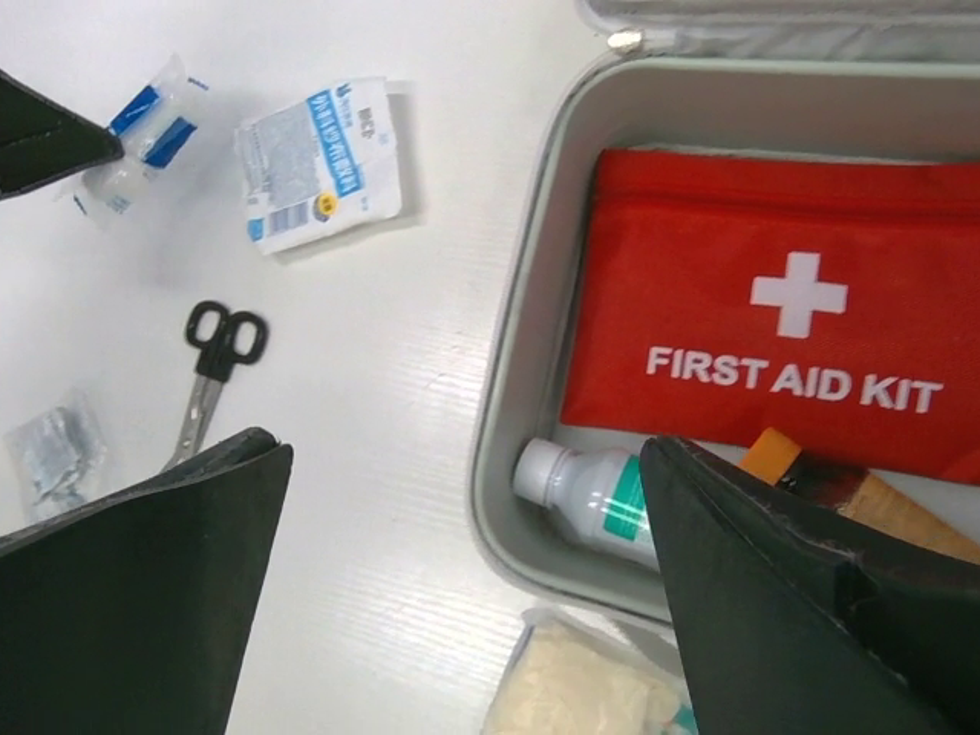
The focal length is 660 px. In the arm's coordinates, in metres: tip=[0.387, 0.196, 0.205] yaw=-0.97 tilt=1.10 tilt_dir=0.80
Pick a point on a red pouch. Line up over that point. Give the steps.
Red pouch: at (815, 294)
Going straight down, the gripper lands at: (591, 467)
Gap right in the image ≈ 0.095 m
Gap up in the image ≈ 0.070 m
Image right, in the arm's axes = (cos(yaw), sin(yaw)) = (cos(-0.97), sin(-0.97)) = (0.565, -0.825)
Image up, in the arm's axes = (-sin(yaw), cos(yaw)) = (0.825, 0.565)
Move = gap right × image right + gap up × image up = 0.095 × (0.565, -0.825) + 0.070 × (0.825, 0.565) = (0.111, -0.039) m
Target = tip + move = (0.387, 0.196) + (0.111, -0.039) = (0.498, 0.157) m
Length of the move = √(0.111² + (-0.039)²) = 0.118 m
Lined up before moving (within 0.02 m)? 0.118 ≥ 0.02, so no
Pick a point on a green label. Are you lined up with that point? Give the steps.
Green label: at (625, 506)
Going straight down, the gripper lands at: (591, 467)
Gap right in the image ≈ 0.015 m
Gap up in the image ≈ -0.017 m
Image right, in the arm's axes = (cos(yaw), sin(yaw)) = (cos(-0.97), sin(-0.97)) = (0.565, -0.825)
Image up, in the arm's axes = (-sin(yaw), cos(yaw)) = (0.825, 0.565)
Move = gap right × image right + gap up × image up = 0.015 × (0.565, -0.825) + (-0.017) × (0.825, 0.565) = (-0.006, -0.022) m
Target = tip + move = (0.387, 0.196) + (-0.006, -0.022) = (0.381, 0.174) m
Length of the move = √((-0.006)² + (-0.022)²) = 0.023 m
Lined up (within 0.02 m)? 0.023 ≥ 0.02, so no
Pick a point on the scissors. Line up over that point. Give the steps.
Scissors: at (219, 345)
Going straight down, the gripper lands at: (591, 467)
Gap right in the image ≈ -0.241 m
Gap up in the image ≈ 0.079 m
Image right, in the arm's axes = (cos(yaw), sin(yaw)) = (cos(-0.97), sin(-0.97)) = (0.565, -0.825)
Image up, in the arm's axes = (-sin(yaw), cos(yaw)) = (0.825, 0.565)
Move = gap right × image right + gap up × image up = -0.241 × (0.565, -0.825) + 0.079 × (0.825, 0.565) = (-0.071, 0.243) m
Target = tip + move = (0.387, 0.196) + (-0.071, 0.243) = (0.316, 0.439) m
Length of the move = √((-0.071)² + 0.243²) = 0.253 m
Lined up before moving (within 0.02 m)? 0.253 ≥ 0.02, so no
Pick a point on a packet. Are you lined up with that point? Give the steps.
Packet: at (319, 149)
Going straight down, the gripper lands at: (591, 467)
Gap right in the image ≈ -0.162 m
Gap up in the image ≈ 0.191 m
Image right, in the arm's axes = (cos(yaw), sin(yaw)) = (cos(-0.97), sin(-0.97)) = (0.565, -0.825)
Image up, in the arm's axes = (-sin(yaw), cos(yaw)) = (0.825, 0.565)
Move = gap right × image right + gap up × image up = -0.162 × (0.565, -0.825) + 0.191 × (0.825, 0.565) = (0.066, 0.242) m
Target = tip + move = (0.387, 0.196) + (0.066, 0.242) = (0.453, 0.438) m
Length of the move = √(0.066² + 0.242²) = 0.251 m
Lined up (within 0.02 m)? 0.251 ≥ 0.02, so no
